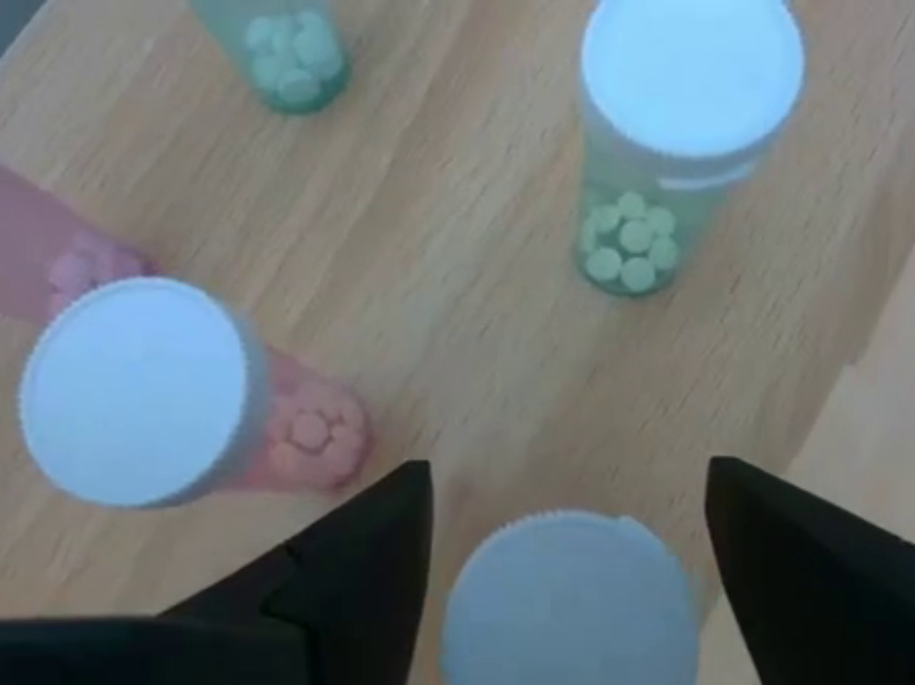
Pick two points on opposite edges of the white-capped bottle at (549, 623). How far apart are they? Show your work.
Real span: about 2.5 cm
Edge pixels: (445, 623), (696, 623)
Span in pixels = 696 - 445 = 251 px
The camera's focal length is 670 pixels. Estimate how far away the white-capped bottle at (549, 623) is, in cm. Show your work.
Depth = focal length * real span / span in pixels = 670 * 2.5 / 251 = 6.7 cm
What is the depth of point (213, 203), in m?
0.141
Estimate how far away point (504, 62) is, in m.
0.145
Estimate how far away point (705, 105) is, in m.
0.075
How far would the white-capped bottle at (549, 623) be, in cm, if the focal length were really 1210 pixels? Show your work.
Depth = focal length * real span / span in pixels = 1210 * 2.5 / 251 = 12.1 cm
